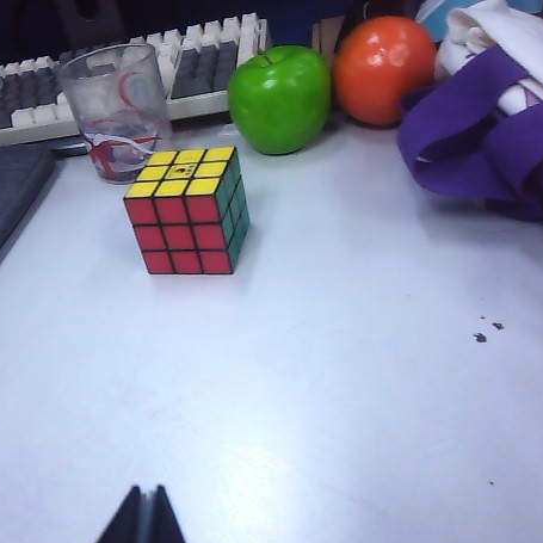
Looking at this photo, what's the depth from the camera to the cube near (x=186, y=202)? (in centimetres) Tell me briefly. It's 30.9 centimeters away.
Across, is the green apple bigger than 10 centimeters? nope
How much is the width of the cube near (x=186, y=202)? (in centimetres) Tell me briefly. It measures about 7.7 centimeters.
